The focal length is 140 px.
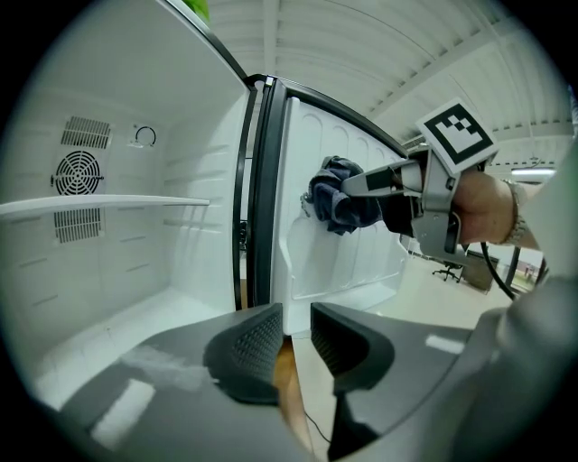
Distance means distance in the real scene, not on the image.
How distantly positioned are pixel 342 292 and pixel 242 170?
0.318 meters

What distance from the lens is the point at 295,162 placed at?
19.6 centimetres

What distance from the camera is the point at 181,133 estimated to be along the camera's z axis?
0.186 metres

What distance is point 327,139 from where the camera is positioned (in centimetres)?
20.9

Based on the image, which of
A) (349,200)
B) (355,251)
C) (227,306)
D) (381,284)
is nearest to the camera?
(349,200)

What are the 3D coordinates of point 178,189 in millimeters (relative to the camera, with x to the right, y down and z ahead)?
(-215, -84, 202)

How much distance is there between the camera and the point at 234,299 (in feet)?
0.714

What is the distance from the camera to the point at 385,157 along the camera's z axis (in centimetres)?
27.3

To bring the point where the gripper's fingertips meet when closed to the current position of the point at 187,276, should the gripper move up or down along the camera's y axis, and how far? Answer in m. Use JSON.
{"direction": "down", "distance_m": 0.031}

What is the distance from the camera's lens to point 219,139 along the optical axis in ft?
0.560

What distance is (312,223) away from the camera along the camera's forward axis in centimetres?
23.0

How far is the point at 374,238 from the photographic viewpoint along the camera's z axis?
0.996 feet

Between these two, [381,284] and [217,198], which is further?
[381,284]

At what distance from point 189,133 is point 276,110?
174 millimetres

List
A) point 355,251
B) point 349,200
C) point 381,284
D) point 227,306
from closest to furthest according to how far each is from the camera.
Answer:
1. point 349,200
2. point 227,306
3. point 355,251
4. point 381,284

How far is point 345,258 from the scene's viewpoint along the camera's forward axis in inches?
10.90

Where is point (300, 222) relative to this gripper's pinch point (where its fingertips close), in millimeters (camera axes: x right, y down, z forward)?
(2, -73, 110)

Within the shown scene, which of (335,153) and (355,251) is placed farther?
(355,251)

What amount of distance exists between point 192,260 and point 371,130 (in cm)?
45.1

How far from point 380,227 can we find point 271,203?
0.276m

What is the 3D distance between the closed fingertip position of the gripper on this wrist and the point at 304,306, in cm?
16.5

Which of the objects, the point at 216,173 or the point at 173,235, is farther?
the point at 173,235

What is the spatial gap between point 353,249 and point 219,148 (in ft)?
1.029

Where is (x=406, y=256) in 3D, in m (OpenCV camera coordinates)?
(0.291, 0.057, 0.291)

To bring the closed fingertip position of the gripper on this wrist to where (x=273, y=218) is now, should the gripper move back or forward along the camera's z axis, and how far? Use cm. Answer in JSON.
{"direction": "forward", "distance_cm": 8.1}

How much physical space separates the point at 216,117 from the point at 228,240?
0.207 m

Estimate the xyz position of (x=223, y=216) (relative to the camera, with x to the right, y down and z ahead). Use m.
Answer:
(-0.105, -0.028, 0.188)
